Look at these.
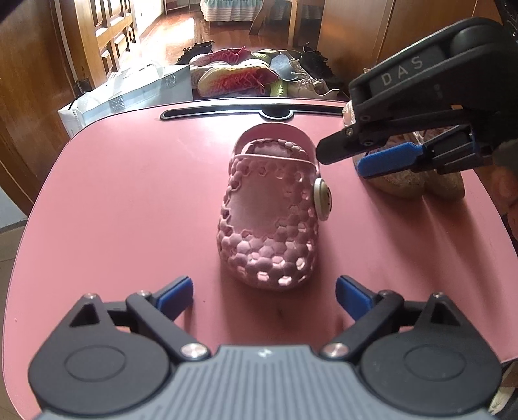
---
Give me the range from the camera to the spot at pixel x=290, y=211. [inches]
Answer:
Relative to the camera, the spot at pixel x=290, y=211 sits at a depth of 5.8 in.
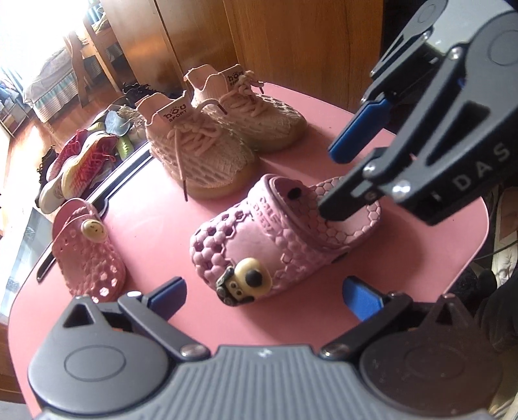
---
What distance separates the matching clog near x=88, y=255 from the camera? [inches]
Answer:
The depth of the matching clog near x=88, y=255 is 6.5 in.
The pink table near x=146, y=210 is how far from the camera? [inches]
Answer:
The pink table near x=146, y=210 is at a depth of 8.8 in.
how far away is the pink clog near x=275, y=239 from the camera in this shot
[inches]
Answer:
From where the picture was taken, the pink clog near x=275, y=239 is about 5.0 in away.
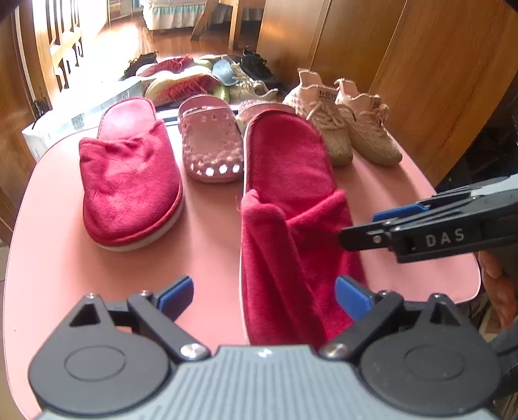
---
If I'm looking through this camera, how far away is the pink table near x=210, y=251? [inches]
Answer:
The scene depth at the pink table near x=210, y=251 is 8.1 in.
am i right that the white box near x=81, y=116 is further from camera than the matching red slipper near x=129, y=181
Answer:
Yes
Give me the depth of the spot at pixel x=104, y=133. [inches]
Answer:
The photo places the spot at pixel x=104, y=133 at a depth of 10.0 in.
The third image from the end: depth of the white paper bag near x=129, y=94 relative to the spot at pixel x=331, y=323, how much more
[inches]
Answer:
The additional distance from the camera to the white paper bag near x=129, y=94, beyond the spot at pixel x=331, y=323, is 6.3 in.
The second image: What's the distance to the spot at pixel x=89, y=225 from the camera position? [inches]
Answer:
The camera sees the spot at pixel x=89, y=225 at a depth of 6.7 in.
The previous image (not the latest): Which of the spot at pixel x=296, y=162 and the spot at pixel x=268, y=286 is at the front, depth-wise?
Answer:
Between the spot at pixel x=268, y=286 and the spot at pixel x=296, y=162, the nearer to the camera turns out to be the spot at pixel x=268, y=286.
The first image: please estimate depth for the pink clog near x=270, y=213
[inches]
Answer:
From the look of it, the pink clog near x=270, y=213 is 5.8 in from the camera.
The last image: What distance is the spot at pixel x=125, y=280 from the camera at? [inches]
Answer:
The photo places the spot at pixel x=125, y=280 at a depth of 7.0 in.
